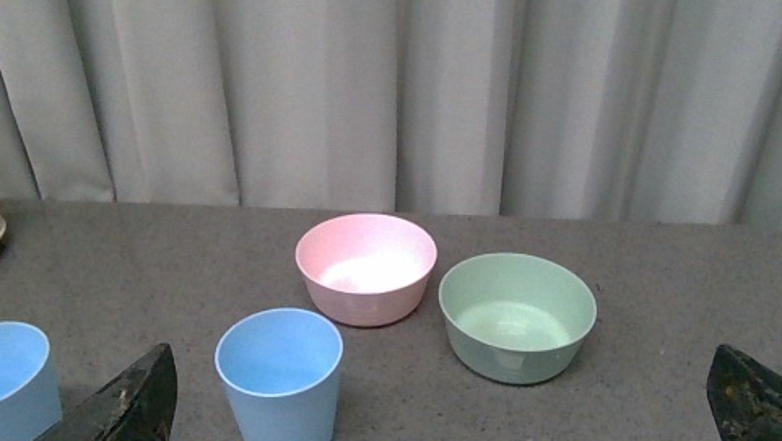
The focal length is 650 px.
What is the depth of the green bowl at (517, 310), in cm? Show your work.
True size ≈ 11.7 cm
Edge pixels: (446, 318), (595, 318)
Size in pixels = 595 - 446 = 149 px
Depth = focal length · true size / size in pixels = 650 · 11.7 / 149 = 51.0 cm
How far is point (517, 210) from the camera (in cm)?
73.6
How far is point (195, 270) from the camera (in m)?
0.612
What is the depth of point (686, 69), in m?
0.647
